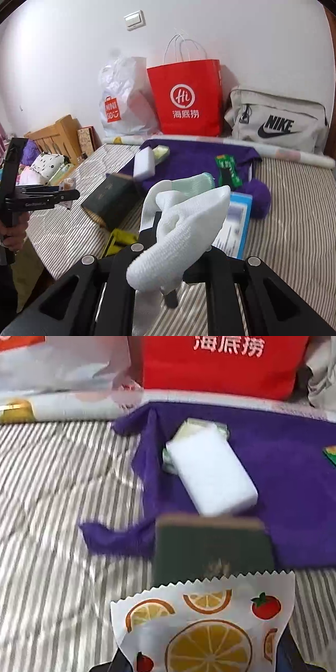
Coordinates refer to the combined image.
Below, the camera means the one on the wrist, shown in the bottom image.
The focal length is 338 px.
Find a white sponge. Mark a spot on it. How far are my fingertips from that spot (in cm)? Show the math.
Where the fingertips would meet: at (206, 638), depth: about 13.1 cm
White sponge: at (213, 472), depth: about 27.7 cm
Ahead = object depth - fingertip depth = 27.7 - 13.1 = 14.6 cm
Right of the fingertips: about 0.6 cm
Down from the fingertips: about -10.0 cm
Distance = sqrt(ahead^2 + right^2 + down^2) = sqrt(14.6^2 + 0.6^2 + (-10.0)^2) = 17.7 cm
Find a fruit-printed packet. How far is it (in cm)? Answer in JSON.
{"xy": [208, 653], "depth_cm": 10.6}
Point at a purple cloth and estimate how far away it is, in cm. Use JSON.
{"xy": [296, 477], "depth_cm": 37.0}
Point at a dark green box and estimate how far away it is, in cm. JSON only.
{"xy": [213, 549], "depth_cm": 21.1}
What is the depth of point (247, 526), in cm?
22.8
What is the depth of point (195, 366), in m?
0.419
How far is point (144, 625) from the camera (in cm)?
10.2
